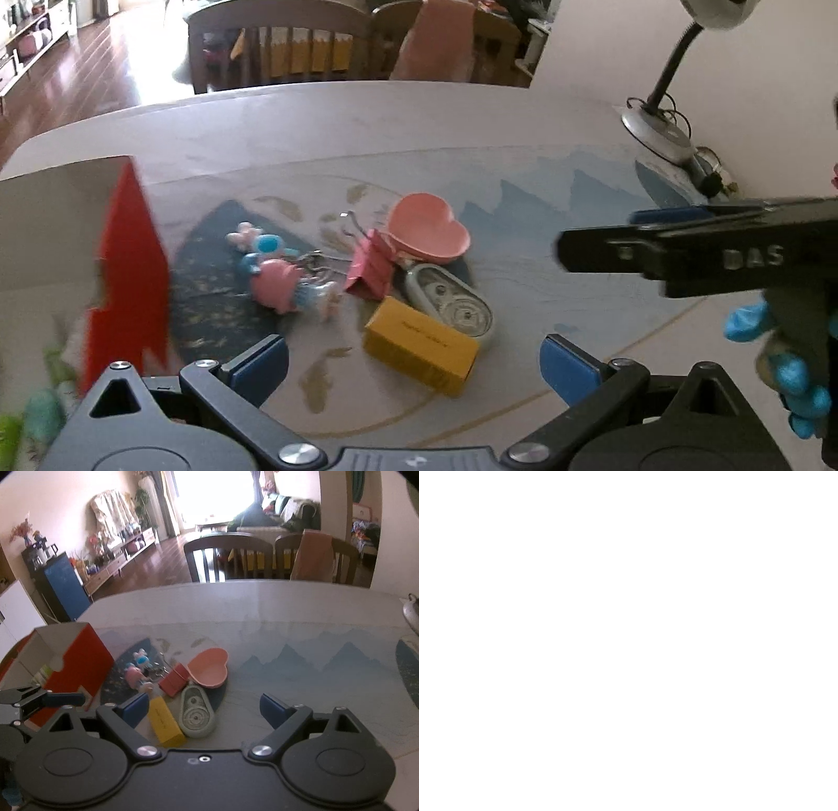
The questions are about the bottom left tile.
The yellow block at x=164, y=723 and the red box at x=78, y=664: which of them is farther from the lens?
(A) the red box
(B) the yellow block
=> (A)
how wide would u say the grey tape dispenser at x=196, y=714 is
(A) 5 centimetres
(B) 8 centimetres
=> (A)
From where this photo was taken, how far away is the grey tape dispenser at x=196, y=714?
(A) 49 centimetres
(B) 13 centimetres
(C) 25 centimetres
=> (C)
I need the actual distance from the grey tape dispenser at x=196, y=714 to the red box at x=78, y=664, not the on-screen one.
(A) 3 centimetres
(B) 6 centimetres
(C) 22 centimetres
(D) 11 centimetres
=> (C)
